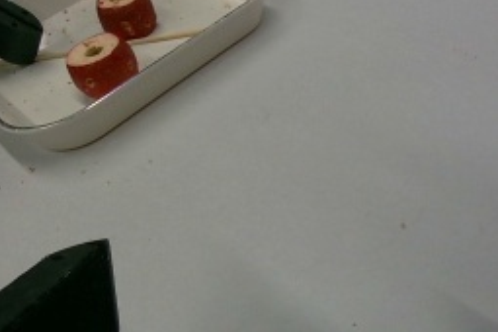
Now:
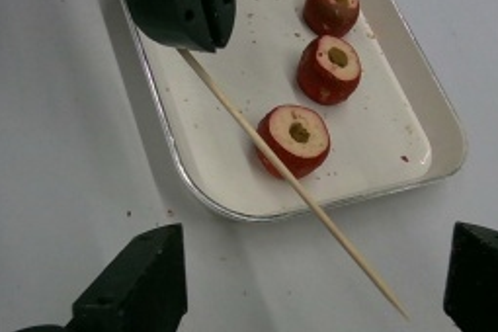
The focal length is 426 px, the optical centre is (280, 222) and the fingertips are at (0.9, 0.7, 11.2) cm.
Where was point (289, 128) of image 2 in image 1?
[85, 53]
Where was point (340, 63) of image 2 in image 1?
out of view
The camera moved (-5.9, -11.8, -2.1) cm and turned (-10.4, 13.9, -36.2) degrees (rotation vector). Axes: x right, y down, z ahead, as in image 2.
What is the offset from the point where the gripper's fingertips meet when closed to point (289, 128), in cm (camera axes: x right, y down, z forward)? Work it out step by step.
In image 1: (85, 53)
Lens distortion: small
Corrected for the turn = (85, 53) rotated by (10.4, -13.9, 36.2) degrees = (126, -215)
Shift in y = -215 − 128 = -343 px
Pixels from centre = -215 − 222 = -437 px
Depth = (focal length × move down − pixels from centre × move ahead) / shift = (426 × (-11.8) − (-437) × (-2.1)) / (-343) = (-5026.8 − 917.7) / (-343) = -5944.5 / (-343) = 17.3 cm
Right of the camera = (x − centre x) × depth / focal length = (289 − 280) × 17.3 / 426 = 0.4 cm
Down from the camera = (y − centre y) × depth / focal length = (128 − 222) × 17.3 / 426 = -3.8 cm
Offset = (right, down, depth) − fingertips = (0.4, -3.8, 17.3) − (0.9, 0.7, 11.2) = (-0.5, -4.5, 6.1) cm
Between the fingers? no
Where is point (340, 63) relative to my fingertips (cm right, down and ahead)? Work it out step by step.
In image 1: out of view, so can't triangulate
Depth ≈ 20.4 cm
Right of the camera = (x − centre x) × depth / focal length = (340 − 280) × 20.4 / 426 = 2.9 cm
Down from the camera = (y − centre y) × depth / focal length = (63 − 222) × 20.4 / 426 = -7.6 cm
Offset = (right, down, depth) − fingertips = (2.9, -7.6, 20.4) − (0.9, 0.7, 11.2) = (2.0, -8.3, 9.2) cm
Between the fingers? no
